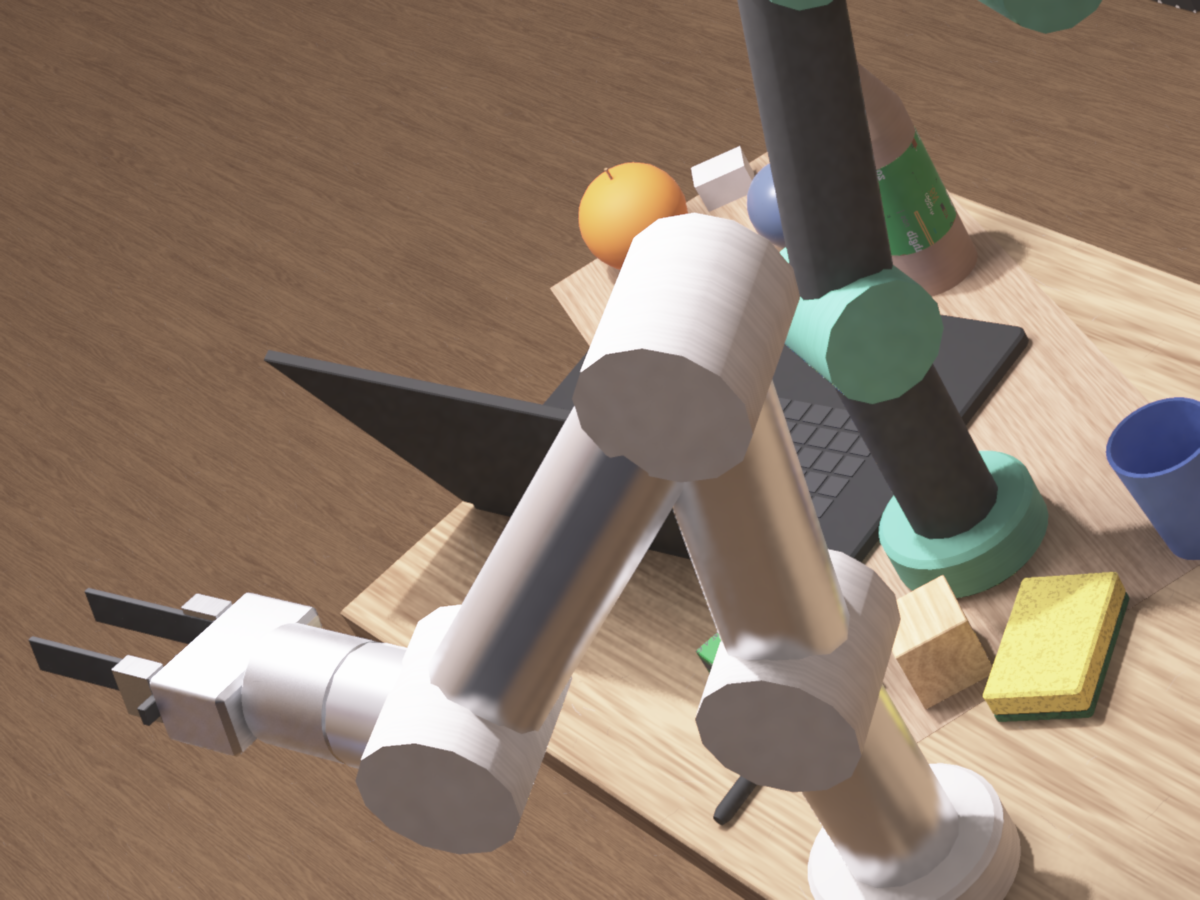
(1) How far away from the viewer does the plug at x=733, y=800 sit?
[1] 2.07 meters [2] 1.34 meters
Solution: 1
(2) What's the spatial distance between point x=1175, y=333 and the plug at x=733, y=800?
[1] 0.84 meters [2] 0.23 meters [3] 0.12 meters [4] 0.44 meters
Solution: 4
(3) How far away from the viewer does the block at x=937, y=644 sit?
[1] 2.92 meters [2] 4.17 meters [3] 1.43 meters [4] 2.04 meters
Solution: 4
